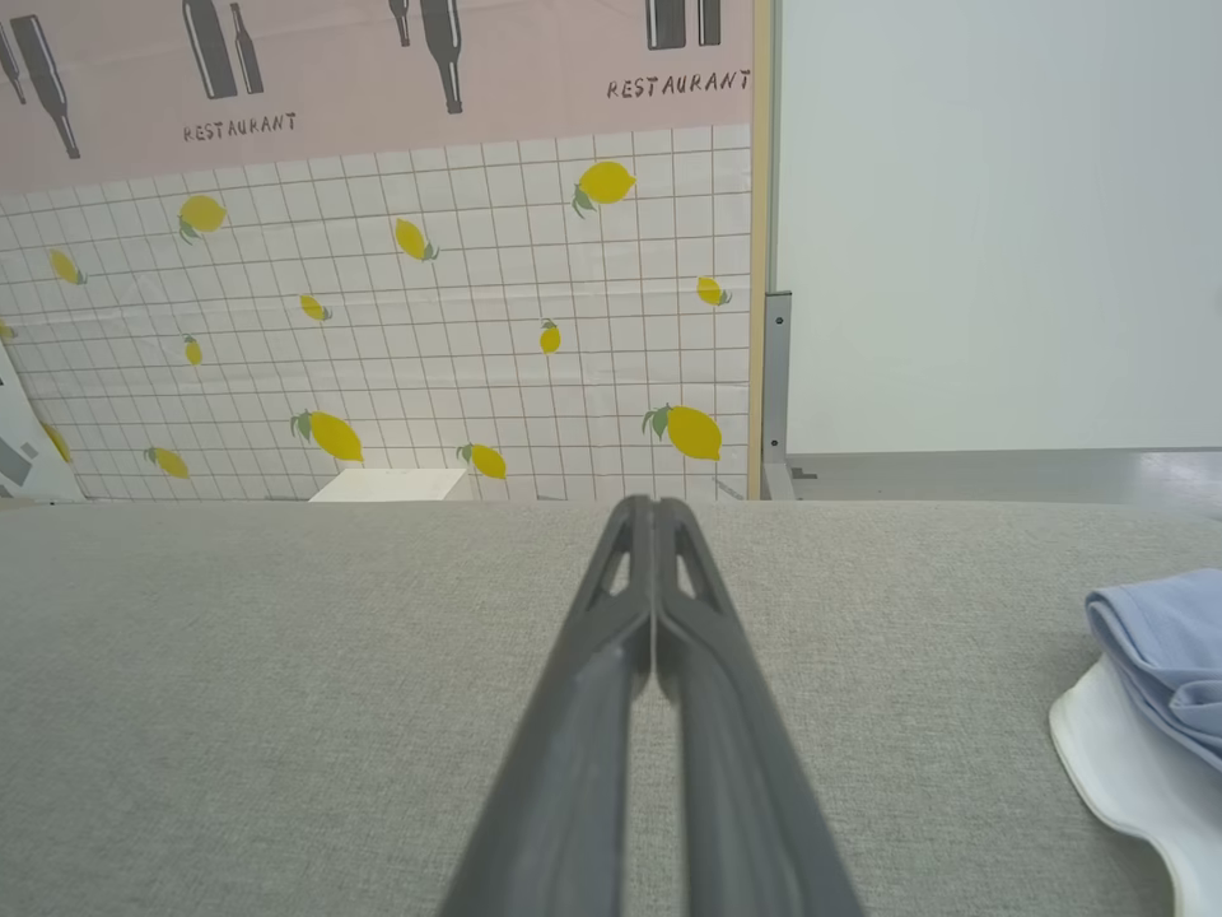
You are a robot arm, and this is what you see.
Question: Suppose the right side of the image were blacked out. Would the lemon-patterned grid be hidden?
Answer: No

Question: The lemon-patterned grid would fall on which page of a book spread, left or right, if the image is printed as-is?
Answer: Left

